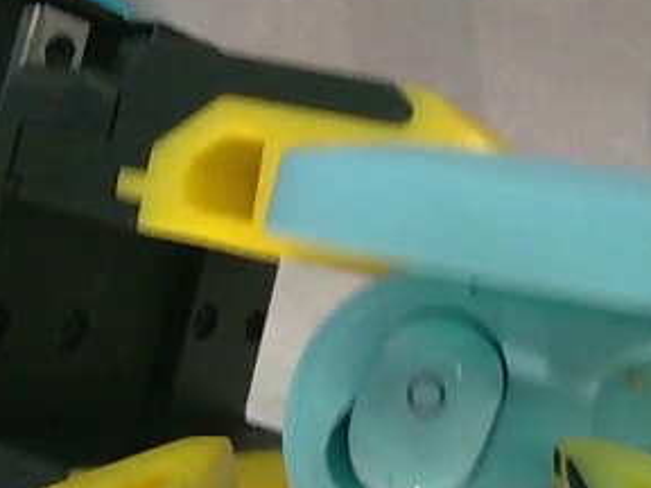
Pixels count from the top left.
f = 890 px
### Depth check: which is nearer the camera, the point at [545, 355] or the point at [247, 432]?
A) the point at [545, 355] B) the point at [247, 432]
A

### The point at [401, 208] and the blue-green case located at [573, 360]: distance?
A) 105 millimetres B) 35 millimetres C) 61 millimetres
B

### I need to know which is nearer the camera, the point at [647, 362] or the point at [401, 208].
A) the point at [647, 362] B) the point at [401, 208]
B

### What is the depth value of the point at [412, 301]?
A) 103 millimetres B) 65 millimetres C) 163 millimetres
A

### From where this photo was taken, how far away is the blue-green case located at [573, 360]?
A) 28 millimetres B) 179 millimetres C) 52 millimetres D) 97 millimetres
D

